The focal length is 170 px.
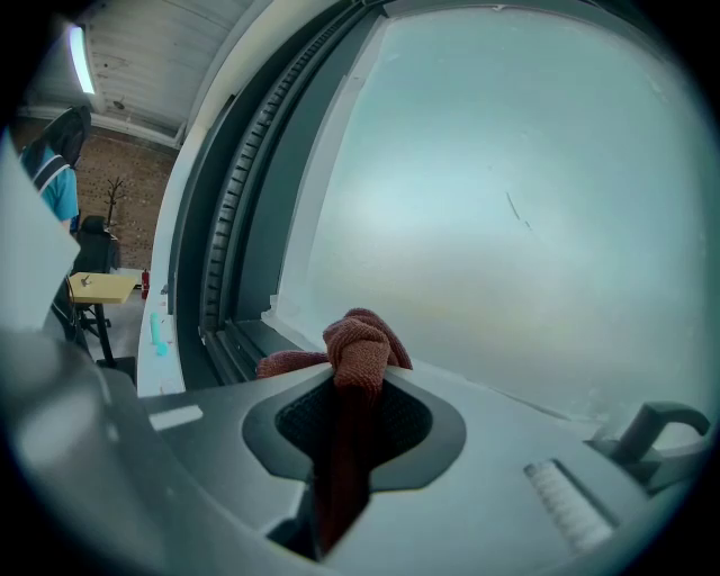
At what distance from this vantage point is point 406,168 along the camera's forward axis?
0.128 meters

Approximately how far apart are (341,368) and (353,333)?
0.067 feet

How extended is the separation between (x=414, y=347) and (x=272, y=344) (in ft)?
0.436

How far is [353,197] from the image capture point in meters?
0.155

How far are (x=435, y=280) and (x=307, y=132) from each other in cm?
23.4

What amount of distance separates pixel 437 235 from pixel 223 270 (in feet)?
0.678

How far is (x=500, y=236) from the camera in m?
0.093

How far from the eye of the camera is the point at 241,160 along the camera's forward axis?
13.3 cm

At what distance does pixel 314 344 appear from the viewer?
17.0 centimetres

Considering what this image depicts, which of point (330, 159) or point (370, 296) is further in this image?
point (330, 159)

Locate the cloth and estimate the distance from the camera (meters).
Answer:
(357, 343), 0.093 meters

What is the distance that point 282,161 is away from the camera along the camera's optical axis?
6.38 inches

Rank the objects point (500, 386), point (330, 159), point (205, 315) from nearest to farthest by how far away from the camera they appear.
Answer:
point (500, 386) → point (205, 315) → point (330, 159)

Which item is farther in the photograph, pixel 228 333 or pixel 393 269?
pixel 228 333

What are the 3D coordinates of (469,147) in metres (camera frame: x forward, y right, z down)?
(0.101, 0.087, -0.108)

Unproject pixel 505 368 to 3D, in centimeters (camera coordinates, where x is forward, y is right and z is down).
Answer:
(8.5, 9.5, 5.6)

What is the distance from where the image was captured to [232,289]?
0.163 meters

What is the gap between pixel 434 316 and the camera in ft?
0.372
